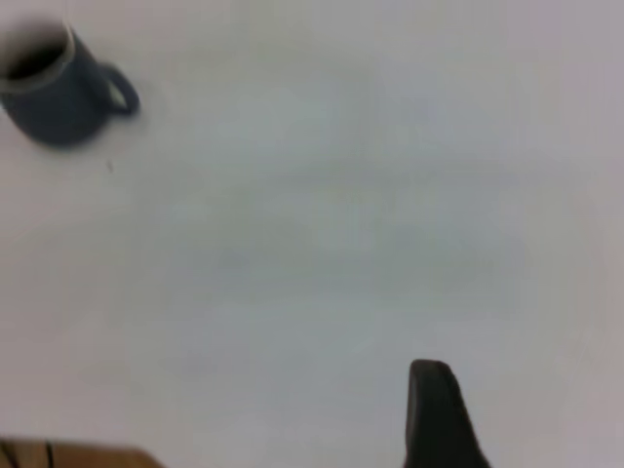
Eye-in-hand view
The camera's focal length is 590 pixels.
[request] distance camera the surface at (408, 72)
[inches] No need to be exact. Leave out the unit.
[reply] 24
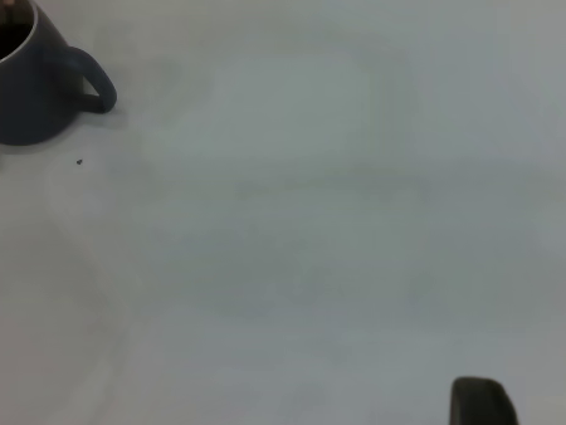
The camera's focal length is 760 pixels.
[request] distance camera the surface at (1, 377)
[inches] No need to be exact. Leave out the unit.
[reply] 20
